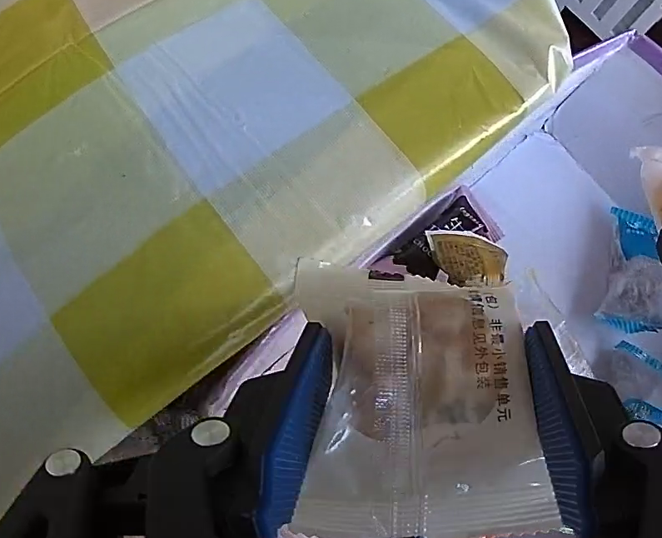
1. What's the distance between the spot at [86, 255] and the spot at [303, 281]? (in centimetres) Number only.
6.0
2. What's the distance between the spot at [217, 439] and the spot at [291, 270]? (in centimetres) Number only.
6.6
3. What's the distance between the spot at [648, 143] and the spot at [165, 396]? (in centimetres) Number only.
31.0
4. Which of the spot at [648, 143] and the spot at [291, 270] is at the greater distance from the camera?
spot at [648, 143]
